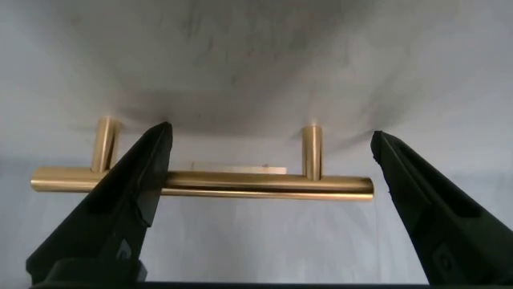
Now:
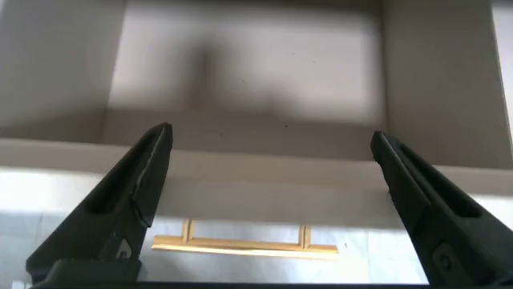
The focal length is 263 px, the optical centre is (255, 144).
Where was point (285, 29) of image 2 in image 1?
out of view
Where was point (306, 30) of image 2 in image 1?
out of view
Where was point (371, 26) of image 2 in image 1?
out of view
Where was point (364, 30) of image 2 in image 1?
out of view
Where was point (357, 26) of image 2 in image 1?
out of view
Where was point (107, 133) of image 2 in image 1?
out of view
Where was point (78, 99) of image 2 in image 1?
out of view
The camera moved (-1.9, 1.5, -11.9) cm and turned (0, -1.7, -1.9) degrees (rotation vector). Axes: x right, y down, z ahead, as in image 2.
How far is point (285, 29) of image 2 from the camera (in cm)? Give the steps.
In image 1: out of view, so can't triangulate
Estimated depth ≈ 31.8 cm
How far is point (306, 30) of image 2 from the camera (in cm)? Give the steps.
In image 1: out of view, so can't triangulate
Estimated depth ≈ 31.8 cm
